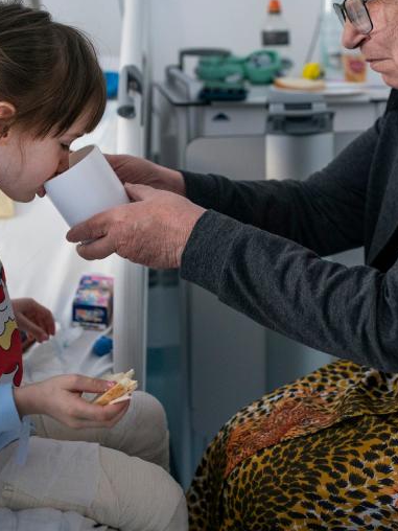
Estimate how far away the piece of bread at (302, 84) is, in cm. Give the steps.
Edge pixels: (274, 82), (325, 86)
Actual size ≈ 11.9 cm
Size in the image = √((325 - 274)² + (86 - 82)²) = 51 px
Focal length ≈ 820 px
Distance = focal length · actual size / size in the image = 820 · 11.9 / 51 = 191.3 cm
